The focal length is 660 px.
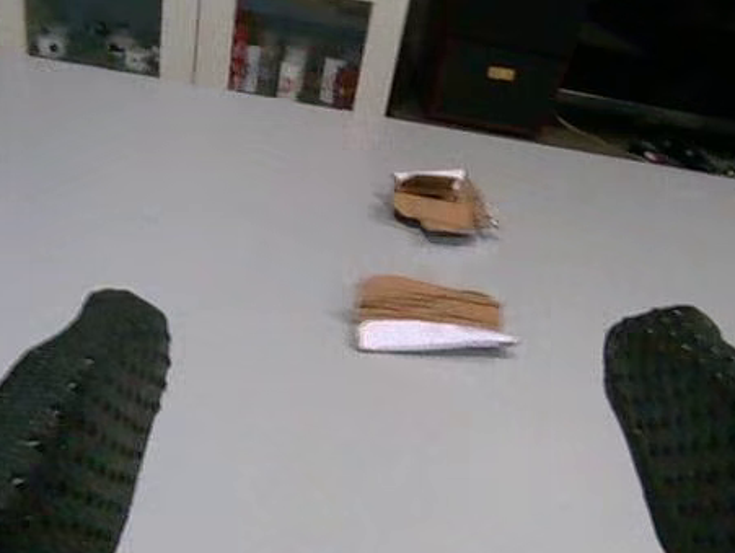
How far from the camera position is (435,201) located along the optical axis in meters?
0.54

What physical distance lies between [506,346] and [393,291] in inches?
2.93

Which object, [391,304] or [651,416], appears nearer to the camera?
[651,416]

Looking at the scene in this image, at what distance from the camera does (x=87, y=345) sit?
79mm

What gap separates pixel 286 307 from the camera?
0.38 m

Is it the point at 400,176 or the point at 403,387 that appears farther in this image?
the point at 400,176

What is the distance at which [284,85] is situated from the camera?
1187 millimetres

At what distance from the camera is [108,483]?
77 millimetres

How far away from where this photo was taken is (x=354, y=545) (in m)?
0.24

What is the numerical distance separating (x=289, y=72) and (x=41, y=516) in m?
1.19

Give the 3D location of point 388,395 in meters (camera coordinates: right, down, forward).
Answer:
(0.010, 0.059, 0.327)

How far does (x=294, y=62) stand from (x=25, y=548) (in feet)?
3.89

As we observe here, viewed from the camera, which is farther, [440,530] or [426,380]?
[426,380]

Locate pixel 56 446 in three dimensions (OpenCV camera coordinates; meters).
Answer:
(-0.032, 0.017, 0.066)

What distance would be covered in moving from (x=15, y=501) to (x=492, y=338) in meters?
0.34

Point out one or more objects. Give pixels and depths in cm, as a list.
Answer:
- wrapper (439, 203): 53.4 cm
- flat packet (429, 314): 38.1 cm

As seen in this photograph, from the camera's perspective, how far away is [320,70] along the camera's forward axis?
1178mm

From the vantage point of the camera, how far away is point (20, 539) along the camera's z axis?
0.06 m
